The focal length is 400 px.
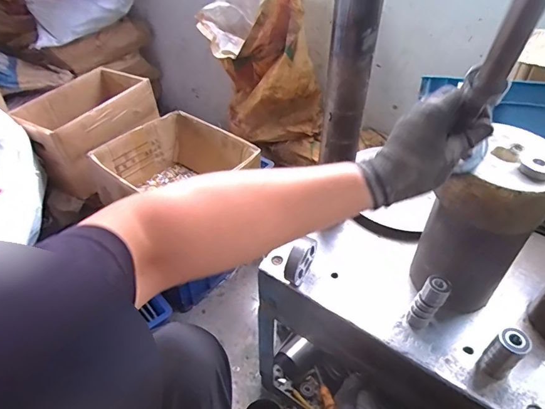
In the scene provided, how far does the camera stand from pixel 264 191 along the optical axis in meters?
0.37

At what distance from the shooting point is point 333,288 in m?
0.66

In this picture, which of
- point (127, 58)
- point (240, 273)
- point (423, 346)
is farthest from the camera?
point (127, 58)

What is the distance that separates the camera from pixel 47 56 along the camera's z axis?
147.9 cm

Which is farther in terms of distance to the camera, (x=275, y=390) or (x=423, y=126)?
(x=275, y=390)

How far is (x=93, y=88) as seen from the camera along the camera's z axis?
3.896 feet

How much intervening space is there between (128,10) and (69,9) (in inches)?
8.19

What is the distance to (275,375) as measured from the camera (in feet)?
3.18

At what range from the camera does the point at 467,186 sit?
18.82 inches

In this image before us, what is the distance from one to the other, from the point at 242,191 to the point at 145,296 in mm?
133

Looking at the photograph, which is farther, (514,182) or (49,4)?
(49,4)

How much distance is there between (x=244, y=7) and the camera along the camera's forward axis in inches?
49.66

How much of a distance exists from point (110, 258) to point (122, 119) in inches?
33.33

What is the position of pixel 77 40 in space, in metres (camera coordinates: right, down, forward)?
(-0.706, -0.595, 1.472)

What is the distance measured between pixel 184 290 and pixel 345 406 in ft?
1.72

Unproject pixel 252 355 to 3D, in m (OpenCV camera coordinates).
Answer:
(-0.052, 0.397, 1.047)

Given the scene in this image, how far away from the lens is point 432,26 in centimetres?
104.6

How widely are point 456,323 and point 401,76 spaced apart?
77.4 centimetres

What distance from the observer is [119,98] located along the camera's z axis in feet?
3.42

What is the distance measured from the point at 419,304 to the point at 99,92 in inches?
41.97

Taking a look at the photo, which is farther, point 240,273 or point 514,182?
point 240,273

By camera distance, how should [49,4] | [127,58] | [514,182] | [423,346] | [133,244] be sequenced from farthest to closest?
[127,58] → [49,4] → [423,346] → [514,182] → [133,244]

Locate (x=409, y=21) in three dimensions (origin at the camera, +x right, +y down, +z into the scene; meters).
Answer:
(0.376, -0.500, 1.077)
